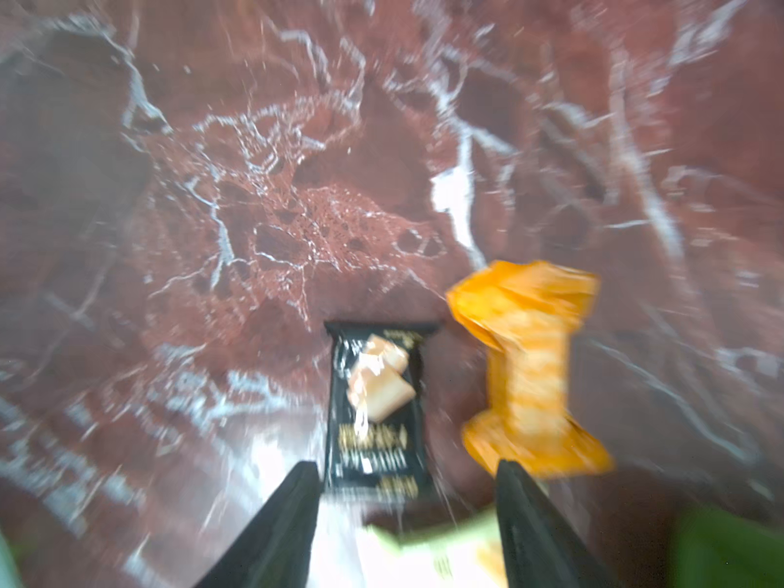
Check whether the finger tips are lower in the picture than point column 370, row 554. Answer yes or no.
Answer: No.
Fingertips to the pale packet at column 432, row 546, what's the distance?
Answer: The pale packet at column 432, row 546 is 2.6 inches away.
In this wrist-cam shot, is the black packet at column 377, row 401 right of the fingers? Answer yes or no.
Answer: No
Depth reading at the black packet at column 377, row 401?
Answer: Its depth is about 5.7 inches.
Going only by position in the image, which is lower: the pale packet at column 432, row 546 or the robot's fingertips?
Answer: The pale packet at column 432, row 546 is lower in the image.
